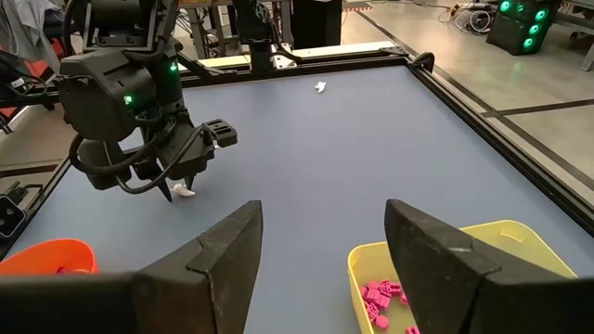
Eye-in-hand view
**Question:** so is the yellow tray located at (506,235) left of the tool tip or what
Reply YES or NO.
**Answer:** NO

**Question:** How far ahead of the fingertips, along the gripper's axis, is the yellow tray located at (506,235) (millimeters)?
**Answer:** 168 mm

